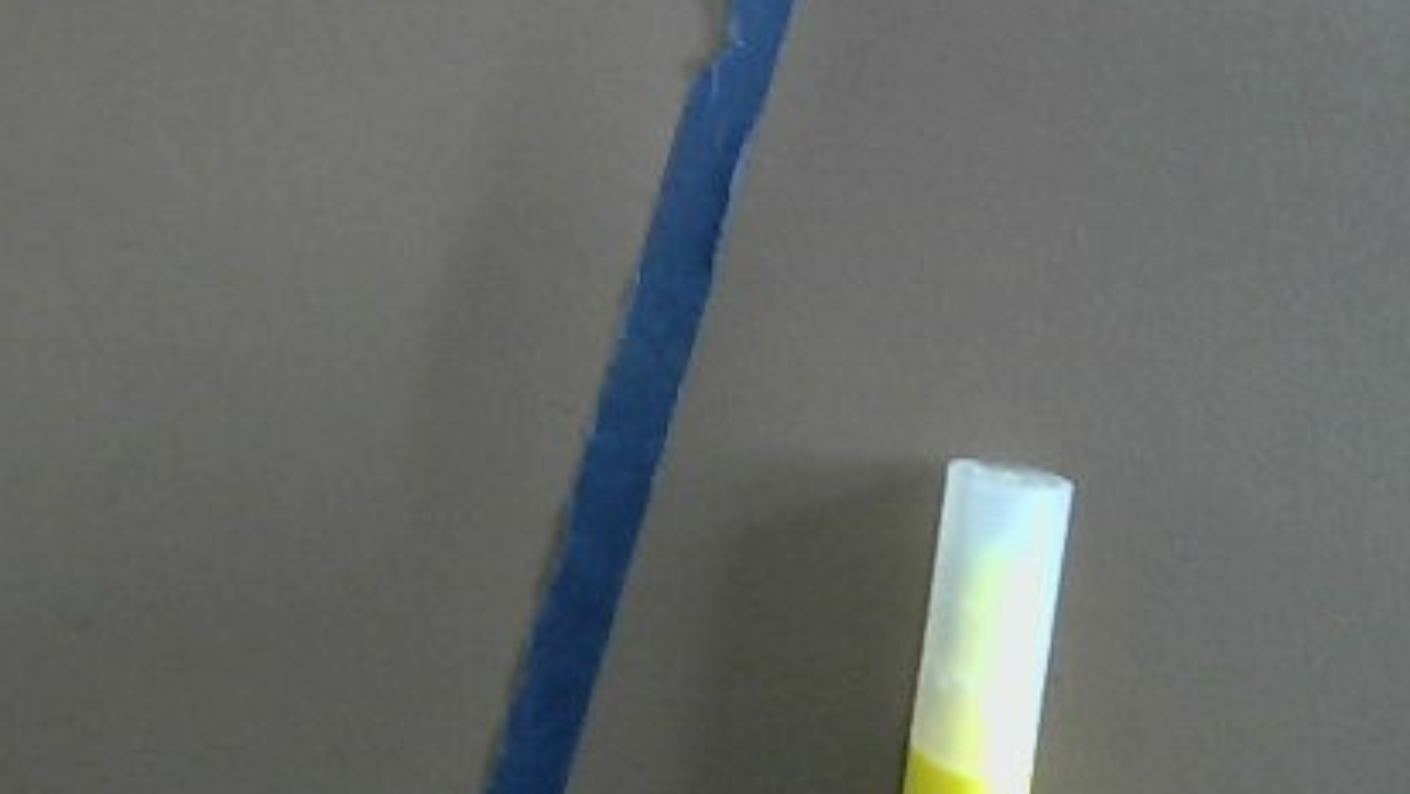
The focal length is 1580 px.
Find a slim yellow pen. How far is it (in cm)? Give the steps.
Position in the image: (1007, 515)
Opposite edges: (913, 725), (1035, 743)
Apparent size = sqrt((1035 - 913)^2 + (743 - 725)^2) = 123 px
Actual size: about 1.6 cm
Distance from the camera = focal length * actual size / apparent size = 1580 * 1.6 / 123 = 20.6 cm
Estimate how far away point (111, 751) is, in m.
0.211
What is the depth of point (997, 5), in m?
0.209
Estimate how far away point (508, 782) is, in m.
0.210
